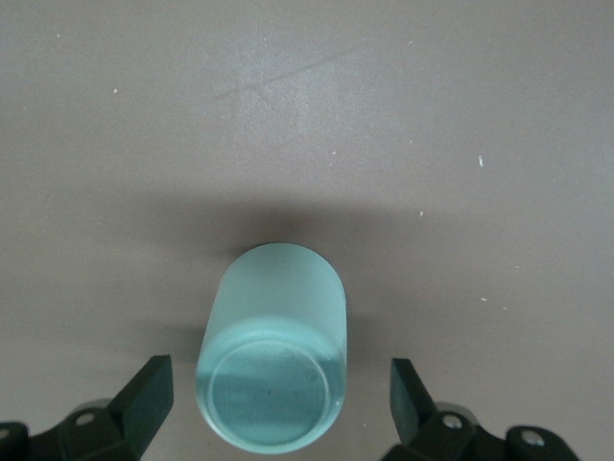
The lateral and vertical move bringing the gripper in line with the sage green cup located at (273, 356) is 0.2 cm left and 2.0 cm up.
The sage green cup located at (273, 356) is at a depth of 12.9 cm.
